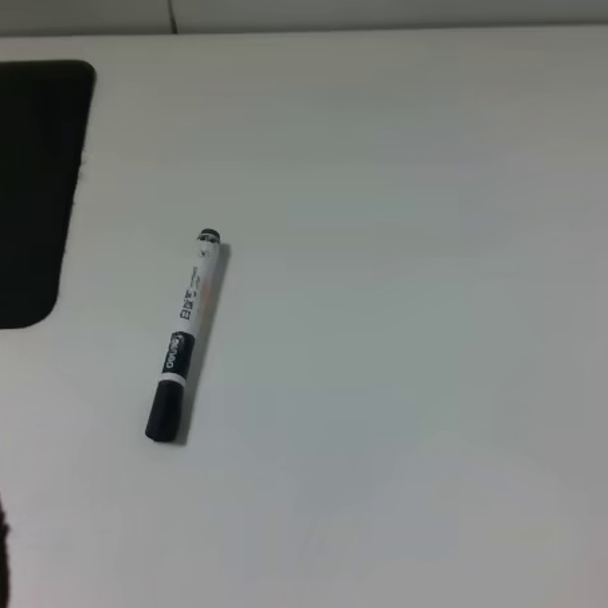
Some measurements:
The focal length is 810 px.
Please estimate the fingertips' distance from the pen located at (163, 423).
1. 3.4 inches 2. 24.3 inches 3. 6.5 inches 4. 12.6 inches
4.

